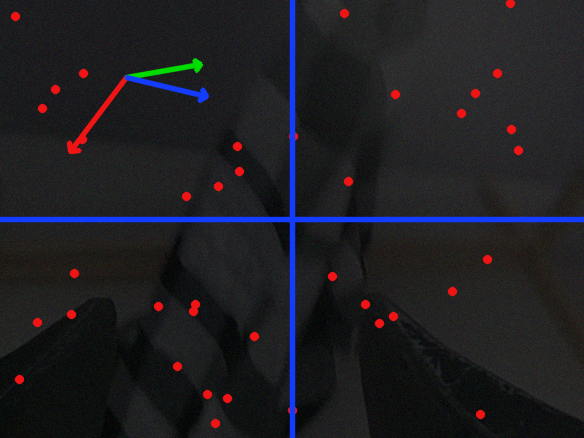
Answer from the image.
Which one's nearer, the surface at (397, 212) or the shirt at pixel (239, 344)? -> the shirt at pixel (239, 344)
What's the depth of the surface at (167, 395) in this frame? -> 385 mm
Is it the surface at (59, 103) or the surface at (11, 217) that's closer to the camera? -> the surface at (11, 217)
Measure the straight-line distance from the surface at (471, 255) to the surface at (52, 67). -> 525 mm
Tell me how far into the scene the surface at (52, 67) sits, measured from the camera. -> 762 mm
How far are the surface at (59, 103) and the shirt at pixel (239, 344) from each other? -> 573 mm
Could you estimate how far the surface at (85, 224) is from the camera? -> 686 mm
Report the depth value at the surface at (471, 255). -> 751 mm
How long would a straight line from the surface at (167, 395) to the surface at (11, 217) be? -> 370 mm
